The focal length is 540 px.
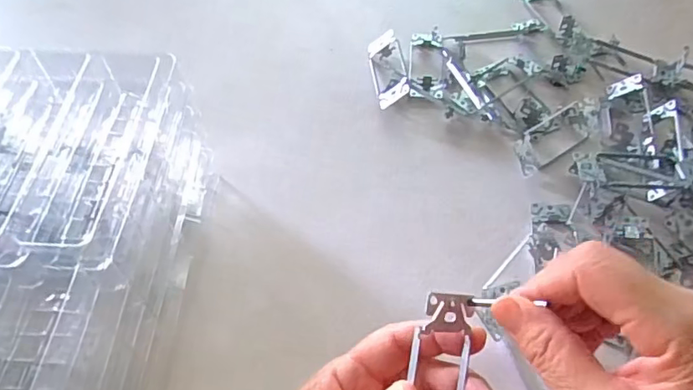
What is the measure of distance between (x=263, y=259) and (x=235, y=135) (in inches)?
5.56

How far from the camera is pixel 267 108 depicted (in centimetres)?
55.4

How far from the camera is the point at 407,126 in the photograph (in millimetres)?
537

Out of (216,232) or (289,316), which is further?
(216,232)

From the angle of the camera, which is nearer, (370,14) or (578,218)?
(578,218)

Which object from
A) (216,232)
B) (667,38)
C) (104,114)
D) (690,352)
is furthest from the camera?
(667,38)

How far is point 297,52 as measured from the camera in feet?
1.988

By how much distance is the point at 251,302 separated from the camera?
43.0 centimetres

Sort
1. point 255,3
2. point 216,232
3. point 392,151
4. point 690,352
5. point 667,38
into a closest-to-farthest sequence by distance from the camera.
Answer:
point 690,352
point 216,232
point 392,151
point 667,38
point 255,3

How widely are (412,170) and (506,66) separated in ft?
0.558

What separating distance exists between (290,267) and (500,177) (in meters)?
0.211

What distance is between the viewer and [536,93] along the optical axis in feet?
1.825

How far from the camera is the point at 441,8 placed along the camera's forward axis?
2.105 ft

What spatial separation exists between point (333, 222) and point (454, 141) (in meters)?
0.150

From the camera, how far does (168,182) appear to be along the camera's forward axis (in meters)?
0.414

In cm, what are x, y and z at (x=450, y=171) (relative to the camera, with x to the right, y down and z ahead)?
(9.8, -2.2, 50.6)

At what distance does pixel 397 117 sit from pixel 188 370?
30.3cm

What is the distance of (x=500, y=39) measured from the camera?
1.966 ft

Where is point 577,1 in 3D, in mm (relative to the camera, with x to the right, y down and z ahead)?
(277, -232, 647)

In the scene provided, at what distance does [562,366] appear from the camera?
225 millimetres

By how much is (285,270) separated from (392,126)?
18.4 cm

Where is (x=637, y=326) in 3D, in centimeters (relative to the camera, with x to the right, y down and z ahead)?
(11.1, 5.0, 20.7)
